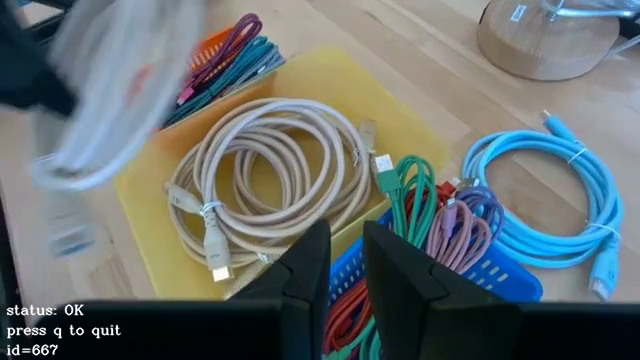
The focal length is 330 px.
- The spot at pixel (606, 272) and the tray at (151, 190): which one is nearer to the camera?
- the spot at pixel (606, 272)
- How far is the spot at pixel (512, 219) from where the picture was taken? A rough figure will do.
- approx. 28cm
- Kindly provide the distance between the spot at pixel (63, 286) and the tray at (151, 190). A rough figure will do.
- approx. 12cm
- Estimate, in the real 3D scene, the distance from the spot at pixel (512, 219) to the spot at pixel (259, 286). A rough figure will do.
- approx. 28cm
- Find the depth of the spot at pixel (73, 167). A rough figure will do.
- approx. 17cm
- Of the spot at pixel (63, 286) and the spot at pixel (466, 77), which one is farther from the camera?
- the spot at pixel (466, 77)
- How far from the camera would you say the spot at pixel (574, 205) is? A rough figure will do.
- approx. 30cm
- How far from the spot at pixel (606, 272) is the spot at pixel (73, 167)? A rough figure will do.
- approx. 37cm
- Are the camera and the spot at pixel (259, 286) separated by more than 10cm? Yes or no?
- no
